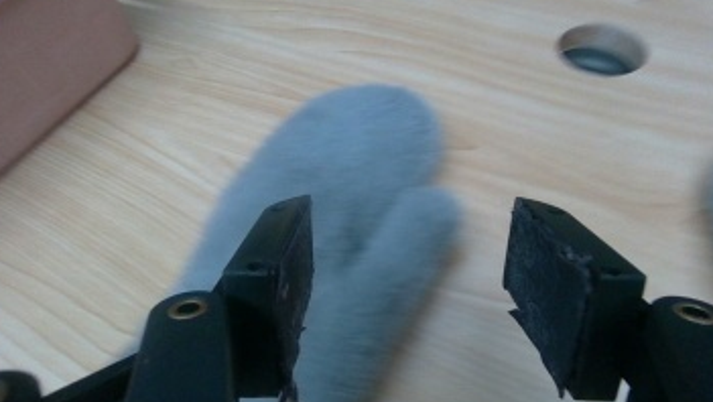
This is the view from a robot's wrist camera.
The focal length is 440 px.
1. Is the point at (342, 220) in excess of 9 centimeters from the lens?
yes
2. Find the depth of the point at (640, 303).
6.9 centimeters
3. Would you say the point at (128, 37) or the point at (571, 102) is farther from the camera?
the point at (128, 37)
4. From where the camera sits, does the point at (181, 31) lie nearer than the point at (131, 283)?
no
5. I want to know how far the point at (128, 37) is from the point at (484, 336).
28.7 centimeters
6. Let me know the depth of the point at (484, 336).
17.3 centimeters
